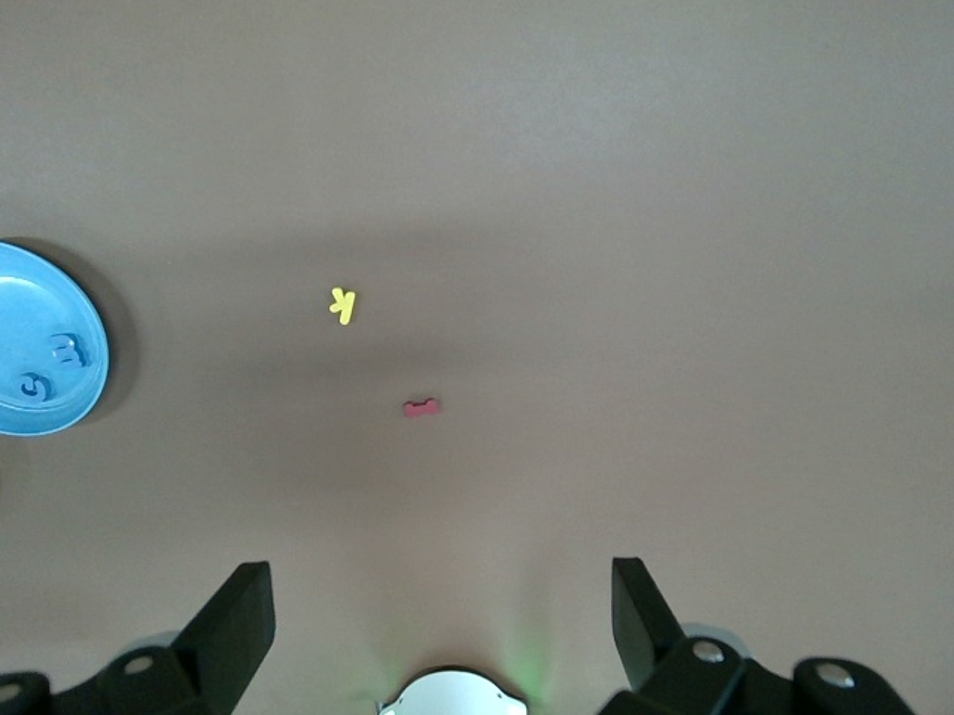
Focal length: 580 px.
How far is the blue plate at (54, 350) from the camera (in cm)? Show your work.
Real size: about 16.7 cm
Edge pixels: (54, 267), (54, 431)
Apparent size = 431 - 267 = 164 px
Distance = focal length * real size / apparent size = 580 * 16.7 / 164 = 59.1 cm
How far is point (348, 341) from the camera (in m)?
0.582
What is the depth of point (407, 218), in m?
0.543
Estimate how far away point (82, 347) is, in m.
0.575
